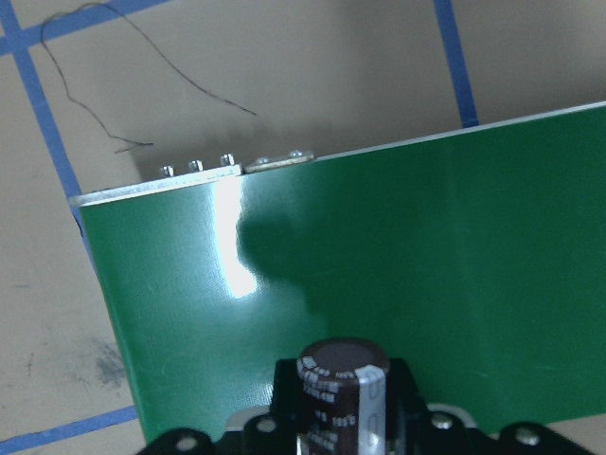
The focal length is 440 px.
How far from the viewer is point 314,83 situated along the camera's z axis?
262mm

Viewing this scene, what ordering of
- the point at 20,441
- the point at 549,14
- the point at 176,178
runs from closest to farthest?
the point at 176,178, the point at 549,14, the point at 20,441

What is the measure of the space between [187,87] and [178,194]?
9.3 centimetres

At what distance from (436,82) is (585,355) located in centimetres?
16.7

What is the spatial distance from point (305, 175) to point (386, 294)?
6.8cm

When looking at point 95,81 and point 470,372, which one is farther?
point 95,81

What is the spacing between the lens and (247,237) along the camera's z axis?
20.5 cm

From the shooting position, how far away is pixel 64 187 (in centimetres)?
27.2

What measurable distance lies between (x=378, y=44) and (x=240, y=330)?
0.180 m

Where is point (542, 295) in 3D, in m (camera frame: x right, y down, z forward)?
(0.113, 0.033, 0.210)

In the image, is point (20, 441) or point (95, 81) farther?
point (20, 441)

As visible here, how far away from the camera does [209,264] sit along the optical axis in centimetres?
20.7

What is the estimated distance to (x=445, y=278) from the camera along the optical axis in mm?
208

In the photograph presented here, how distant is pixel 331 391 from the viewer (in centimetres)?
13.4

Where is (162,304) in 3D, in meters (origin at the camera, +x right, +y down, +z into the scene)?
(-0.069, 0.037, 0.210)

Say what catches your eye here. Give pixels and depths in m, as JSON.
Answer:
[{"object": "capacitor", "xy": [342, 387], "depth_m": 0.133}]

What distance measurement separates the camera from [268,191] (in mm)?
201

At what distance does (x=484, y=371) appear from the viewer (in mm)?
215
